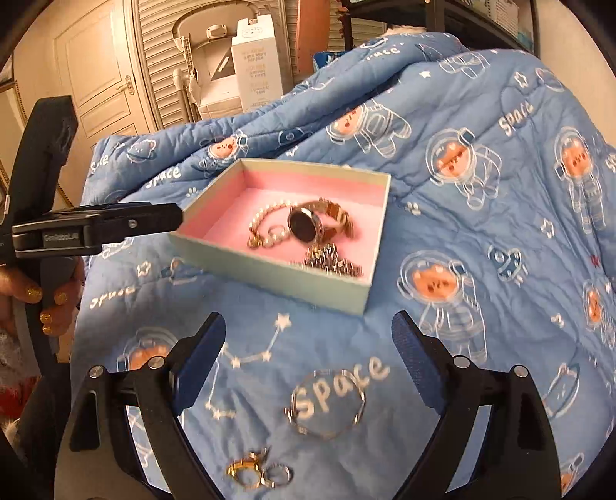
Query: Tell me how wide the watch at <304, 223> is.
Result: 6.5 cm.
